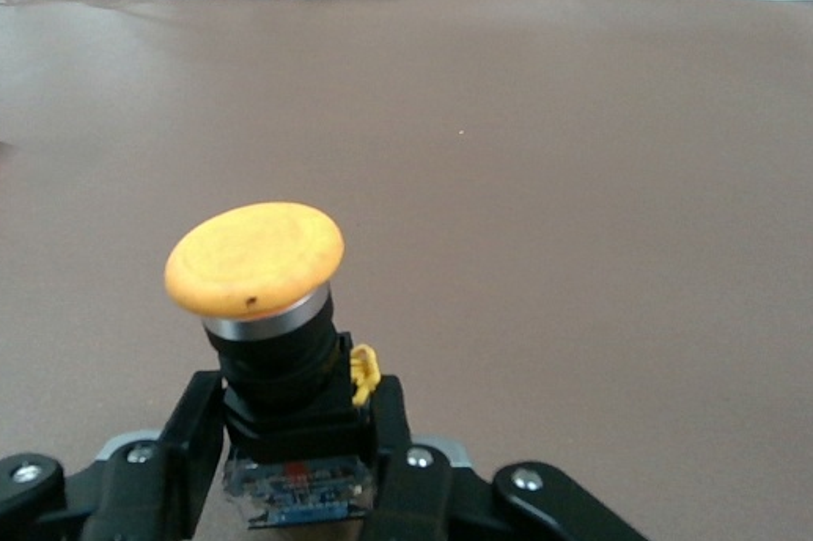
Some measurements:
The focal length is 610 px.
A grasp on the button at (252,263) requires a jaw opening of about 4cm.
